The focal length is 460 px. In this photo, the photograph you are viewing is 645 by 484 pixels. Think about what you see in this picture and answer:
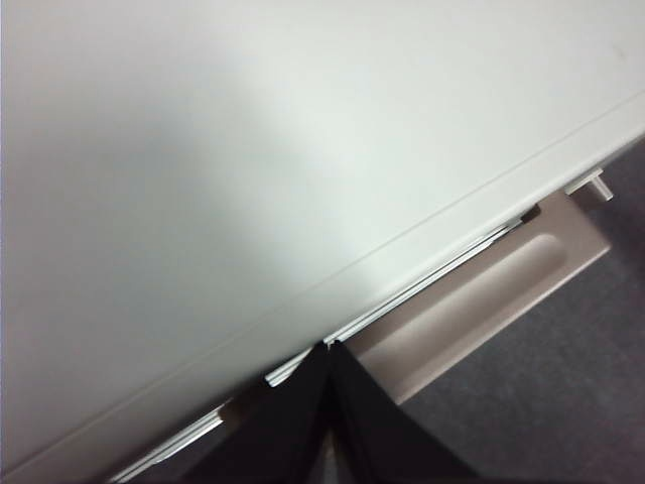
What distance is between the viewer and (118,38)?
0.358ft

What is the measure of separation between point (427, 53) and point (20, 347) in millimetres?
123

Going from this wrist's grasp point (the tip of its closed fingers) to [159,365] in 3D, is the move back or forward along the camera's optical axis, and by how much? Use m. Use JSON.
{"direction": "back", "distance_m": 0.018}

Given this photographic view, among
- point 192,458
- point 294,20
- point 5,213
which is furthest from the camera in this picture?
point 192,458

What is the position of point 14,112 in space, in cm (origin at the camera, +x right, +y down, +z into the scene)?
(-7.0, -2.9, 10.2)

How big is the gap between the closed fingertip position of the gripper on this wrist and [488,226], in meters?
0.055

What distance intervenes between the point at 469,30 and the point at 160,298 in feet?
0.363

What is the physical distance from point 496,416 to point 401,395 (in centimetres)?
23.0

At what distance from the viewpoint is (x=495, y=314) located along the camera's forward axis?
0.140m

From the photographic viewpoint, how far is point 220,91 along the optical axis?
11.4cm

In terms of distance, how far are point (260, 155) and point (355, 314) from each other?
0.047m

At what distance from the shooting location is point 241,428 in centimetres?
8.1

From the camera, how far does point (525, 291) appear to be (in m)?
0.143

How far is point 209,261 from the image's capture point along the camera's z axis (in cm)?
11.0

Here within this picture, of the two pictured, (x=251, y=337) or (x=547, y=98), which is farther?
(x=547, y=98)

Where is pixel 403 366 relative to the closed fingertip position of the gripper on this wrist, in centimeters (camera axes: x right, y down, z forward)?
(2.0, 0.6, 0.7)

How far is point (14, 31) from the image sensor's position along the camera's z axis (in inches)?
4.06

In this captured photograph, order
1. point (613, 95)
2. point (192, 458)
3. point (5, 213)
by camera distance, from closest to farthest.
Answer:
point (5, 213), point (613, 95), point (192, 458)

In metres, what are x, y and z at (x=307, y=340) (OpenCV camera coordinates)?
(-0.006, 0.025, 0.115)

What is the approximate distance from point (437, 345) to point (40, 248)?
104 mm

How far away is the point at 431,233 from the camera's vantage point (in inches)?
4.86

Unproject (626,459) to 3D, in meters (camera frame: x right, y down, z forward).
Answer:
(0.209, 0.153, 0.322)

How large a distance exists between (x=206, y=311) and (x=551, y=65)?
121 millimetres

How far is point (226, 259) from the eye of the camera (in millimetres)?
111

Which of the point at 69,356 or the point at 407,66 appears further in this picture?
the point at 407,66

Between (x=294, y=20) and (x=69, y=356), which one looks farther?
(x=294, y=20)

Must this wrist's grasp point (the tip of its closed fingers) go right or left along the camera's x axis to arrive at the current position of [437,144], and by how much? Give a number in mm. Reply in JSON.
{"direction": "right", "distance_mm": 29}
